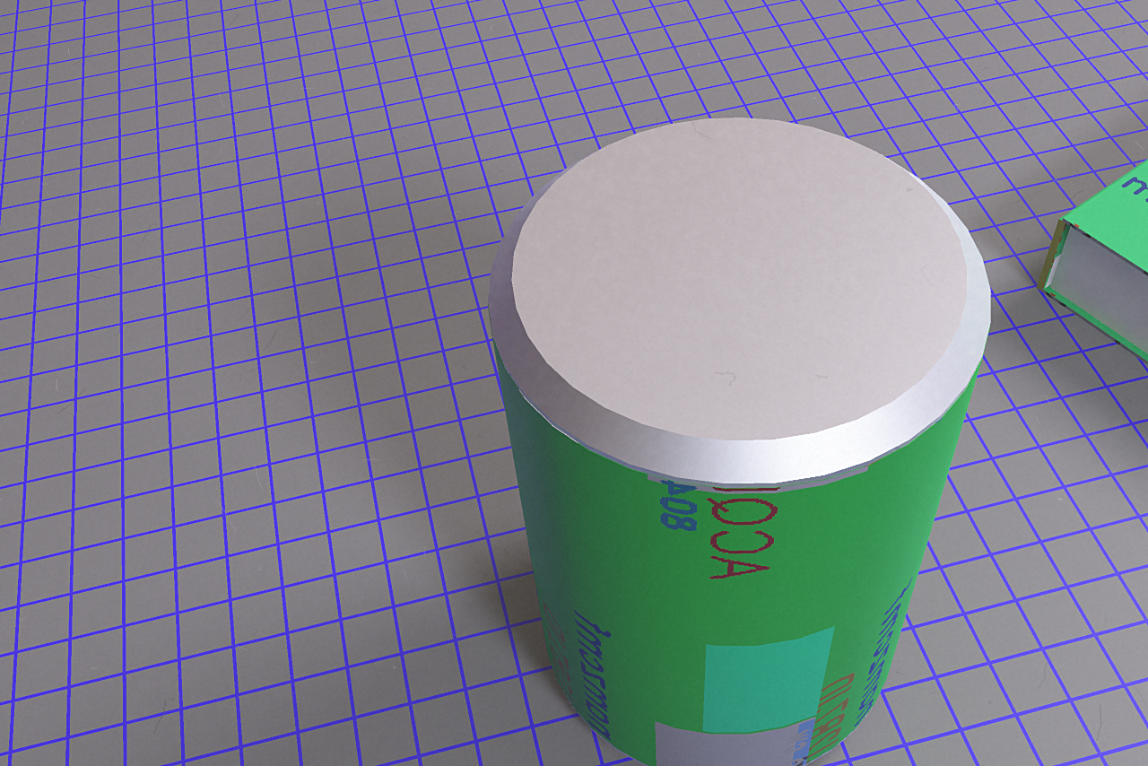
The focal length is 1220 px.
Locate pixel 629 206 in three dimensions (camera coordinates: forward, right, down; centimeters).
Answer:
(18.8, 0.8, -2.7)

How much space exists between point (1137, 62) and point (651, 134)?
24.6 cm

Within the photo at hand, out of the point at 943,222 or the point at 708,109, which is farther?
the point at 708,109

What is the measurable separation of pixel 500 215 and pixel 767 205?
6.81 inches

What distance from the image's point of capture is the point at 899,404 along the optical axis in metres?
0.16

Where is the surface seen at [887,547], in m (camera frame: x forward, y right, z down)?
(0.184, 0.047, 0.025)

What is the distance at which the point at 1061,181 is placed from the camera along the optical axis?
1.130ft

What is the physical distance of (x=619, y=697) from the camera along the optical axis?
222mm

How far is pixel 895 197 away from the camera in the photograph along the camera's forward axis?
186 millimetres

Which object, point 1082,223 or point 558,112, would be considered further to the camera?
point 558,112

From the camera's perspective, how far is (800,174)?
0.624ft

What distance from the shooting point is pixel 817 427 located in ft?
0.52

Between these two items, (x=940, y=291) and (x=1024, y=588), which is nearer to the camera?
(x=940, y=291)

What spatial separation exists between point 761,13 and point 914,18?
0.161 feet

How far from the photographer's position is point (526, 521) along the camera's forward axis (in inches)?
8.37

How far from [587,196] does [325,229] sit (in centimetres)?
17.8

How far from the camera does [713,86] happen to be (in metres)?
0.38
